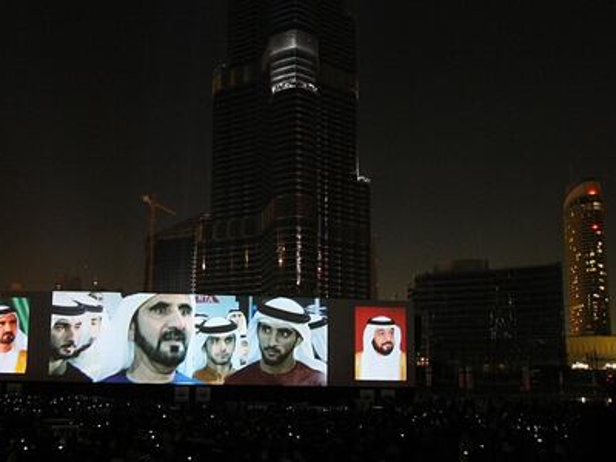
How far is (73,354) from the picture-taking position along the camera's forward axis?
37.8m

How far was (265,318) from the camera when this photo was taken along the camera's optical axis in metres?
40.6

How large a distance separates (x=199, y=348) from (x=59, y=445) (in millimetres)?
24167

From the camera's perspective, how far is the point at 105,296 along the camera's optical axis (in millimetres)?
38857

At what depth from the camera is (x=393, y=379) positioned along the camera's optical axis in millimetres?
42677

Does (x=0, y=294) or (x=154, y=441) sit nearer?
(x=154, y=441)

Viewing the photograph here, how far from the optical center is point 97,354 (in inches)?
1503

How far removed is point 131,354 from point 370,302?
565 inches

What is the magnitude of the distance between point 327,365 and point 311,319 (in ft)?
9.33

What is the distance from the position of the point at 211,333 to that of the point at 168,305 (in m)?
2.88

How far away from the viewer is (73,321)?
1503 inches

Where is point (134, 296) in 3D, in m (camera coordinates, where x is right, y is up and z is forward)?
(-9.67, -3.68, 39.17)

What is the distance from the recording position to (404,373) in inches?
1691

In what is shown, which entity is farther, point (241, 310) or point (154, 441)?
point (241, 310)

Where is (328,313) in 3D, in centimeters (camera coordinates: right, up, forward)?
(119, -481, 4213)

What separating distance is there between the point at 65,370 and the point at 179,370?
6.24 metres

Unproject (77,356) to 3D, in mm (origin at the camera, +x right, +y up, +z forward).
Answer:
(-12567, -6906, 37878)

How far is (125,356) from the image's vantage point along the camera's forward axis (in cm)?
3859

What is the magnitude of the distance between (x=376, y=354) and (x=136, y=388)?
46.3ft

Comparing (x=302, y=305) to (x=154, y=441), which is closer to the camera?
(x=154, y=441)

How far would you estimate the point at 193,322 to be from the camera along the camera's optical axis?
39443 mm
